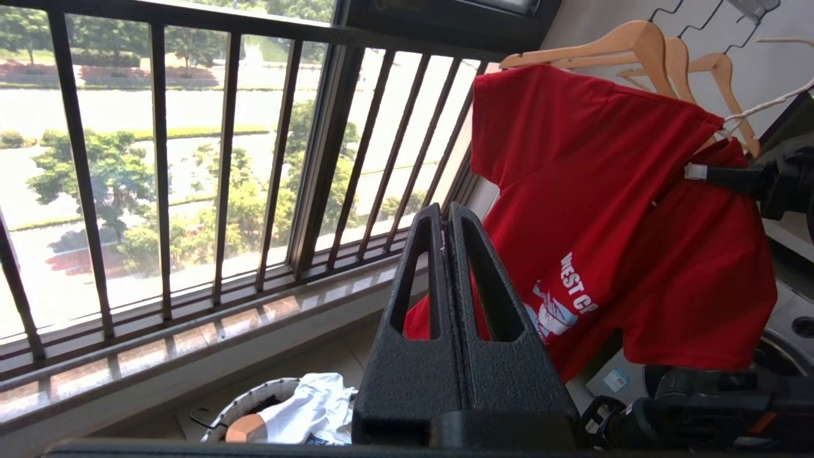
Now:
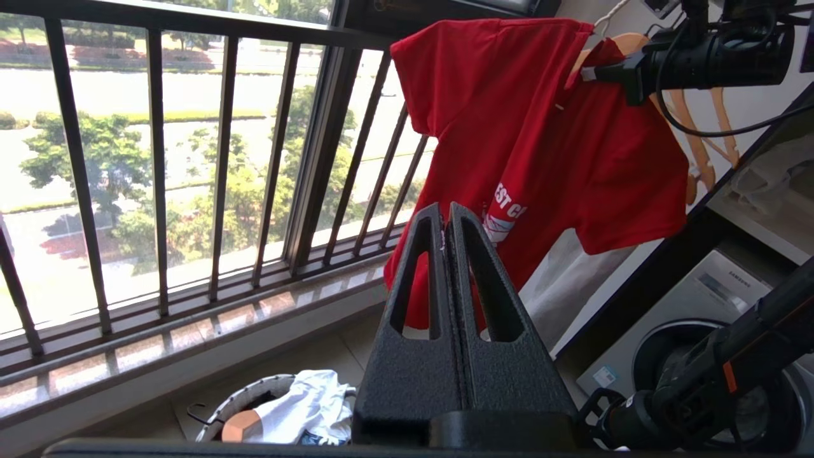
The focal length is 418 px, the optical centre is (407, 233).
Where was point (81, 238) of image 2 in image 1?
[86, 252]
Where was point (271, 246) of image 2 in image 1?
[274, 250]
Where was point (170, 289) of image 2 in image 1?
[173, 293]
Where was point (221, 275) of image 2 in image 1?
[224, 279]
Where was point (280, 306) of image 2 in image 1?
[284, 311]
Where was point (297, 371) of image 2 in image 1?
[301, 375]
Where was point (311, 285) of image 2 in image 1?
[315, 290]
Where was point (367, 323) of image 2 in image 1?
[371, 328]
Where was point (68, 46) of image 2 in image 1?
[76, 65]
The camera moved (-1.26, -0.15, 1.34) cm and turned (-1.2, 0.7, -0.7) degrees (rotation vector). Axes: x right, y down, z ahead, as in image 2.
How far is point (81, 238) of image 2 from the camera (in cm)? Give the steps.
In image 1: (86, 252)
Lens distortion: small
Corrected for the turn = (86, 252) rotated by (1.2, -0.7, 0.7) degrees = (78, 239)
Disparity in x = 78 - 81 = -3 px, too small to triangulate
Depth by eye ~ 82.6 cm
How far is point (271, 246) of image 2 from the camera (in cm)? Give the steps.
In image 1: (274, 250)
Lens distortion: small
Corrected for the turn = (274, 250) rotated by (1.2, -0.7, 0.7) degrees = (268, 240)
Disparity in y = 240 - 246 = -6 px, too small to triangulate
Depth by eye ~ 125.1 cm
